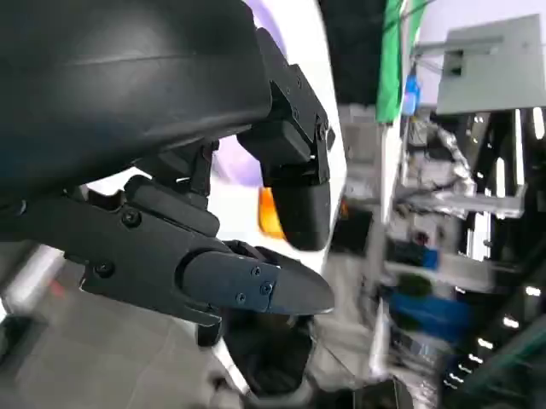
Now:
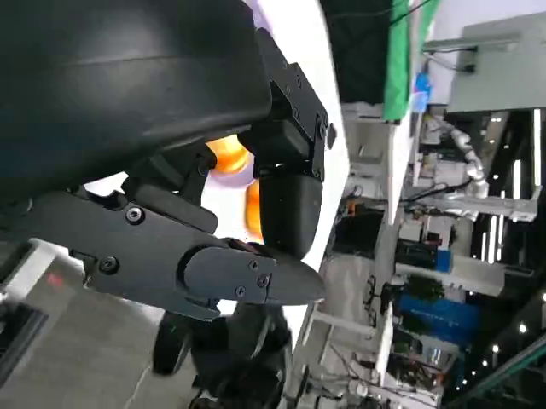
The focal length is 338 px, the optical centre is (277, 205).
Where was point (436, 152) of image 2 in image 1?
[423, 152]
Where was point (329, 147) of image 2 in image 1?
[329, 149]
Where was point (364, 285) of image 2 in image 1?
[355, 284]
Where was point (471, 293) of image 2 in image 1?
[459, 290]
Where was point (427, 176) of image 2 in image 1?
[414, 176]
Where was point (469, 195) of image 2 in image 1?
[456, 193]
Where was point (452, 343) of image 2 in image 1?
[440, 339]
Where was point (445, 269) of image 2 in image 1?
[433, 267]
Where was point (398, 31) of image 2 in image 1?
[391, 36]
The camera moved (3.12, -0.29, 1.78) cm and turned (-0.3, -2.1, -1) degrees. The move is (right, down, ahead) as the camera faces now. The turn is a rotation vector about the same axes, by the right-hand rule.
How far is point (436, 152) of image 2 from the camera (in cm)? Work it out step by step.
Match in image 1: (423, 152)
Lens distortion: small
Without the rotation = (423, 152) rotated by (0.3, 2.1, 1) degrees = (439, 152)
Shift in x = 439 - 436 = 3 px, too small to triangulate
Depth by eye ≈ 248.0 cm
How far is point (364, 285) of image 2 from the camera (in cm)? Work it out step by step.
Match in image 1: (355, 284)
Lens distortion: small
Without the rotation = (355, 284) rotated by (0.3, 2.1, 1) degrees = (367, 284)
Shift in x = 367 - 364 = 3 px, too small to triangulate
Depth by eye ≈ 415.8 cm
